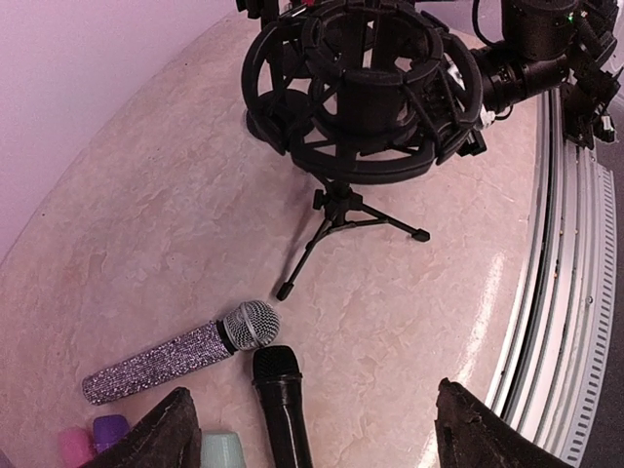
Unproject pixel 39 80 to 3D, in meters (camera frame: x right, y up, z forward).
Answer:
(-0.408, 0.230, 0.363)

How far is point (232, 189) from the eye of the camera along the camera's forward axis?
0.449 metres

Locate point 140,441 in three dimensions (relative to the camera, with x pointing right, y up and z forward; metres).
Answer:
(-0.039, -0.047, 0.062)

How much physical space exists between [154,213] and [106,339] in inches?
7.12

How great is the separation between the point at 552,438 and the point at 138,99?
820 millimetres

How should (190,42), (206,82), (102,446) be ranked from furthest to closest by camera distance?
(190,42), (206,82), (102,446)

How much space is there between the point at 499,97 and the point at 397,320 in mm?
250

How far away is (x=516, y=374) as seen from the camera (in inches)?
13.03

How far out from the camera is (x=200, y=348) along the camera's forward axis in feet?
1.044

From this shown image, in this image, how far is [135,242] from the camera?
418 mm

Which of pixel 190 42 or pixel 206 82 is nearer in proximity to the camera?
pixel 206 82

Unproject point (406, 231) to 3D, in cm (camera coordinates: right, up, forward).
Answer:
(11.4, 0.4, 41.3)

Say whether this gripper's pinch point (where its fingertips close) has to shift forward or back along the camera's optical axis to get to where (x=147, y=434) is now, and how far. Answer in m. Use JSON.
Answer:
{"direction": "back", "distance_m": 0.029}

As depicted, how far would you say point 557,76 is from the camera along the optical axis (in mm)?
226

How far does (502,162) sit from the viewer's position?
0.463m

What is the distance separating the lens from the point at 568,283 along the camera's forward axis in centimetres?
37.2

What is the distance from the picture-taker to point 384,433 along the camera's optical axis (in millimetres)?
310

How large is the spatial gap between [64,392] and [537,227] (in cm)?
66.9

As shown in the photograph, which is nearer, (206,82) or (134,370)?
(134,370)

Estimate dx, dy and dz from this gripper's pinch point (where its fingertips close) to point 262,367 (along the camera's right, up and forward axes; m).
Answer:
(-0.049, -0.074, 0.213)

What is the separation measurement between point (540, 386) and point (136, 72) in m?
0.798

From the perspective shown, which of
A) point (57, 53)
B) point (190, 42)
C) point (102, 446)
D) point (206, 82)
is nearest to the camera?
point (102, 446)

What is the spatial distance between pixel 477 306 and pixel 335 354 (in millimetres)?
175

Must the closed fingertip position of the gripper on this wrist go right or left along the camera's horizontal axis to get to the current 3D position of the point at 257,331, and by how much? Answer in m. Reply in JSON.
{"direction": "left", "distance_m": 0.054}

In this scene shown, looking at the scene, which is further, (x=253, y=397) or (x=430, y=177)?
(x=430, y=177)

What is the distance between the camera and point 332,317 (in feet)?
1.213

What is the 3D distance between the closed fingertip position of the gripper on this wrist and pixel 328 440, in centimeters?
26.8
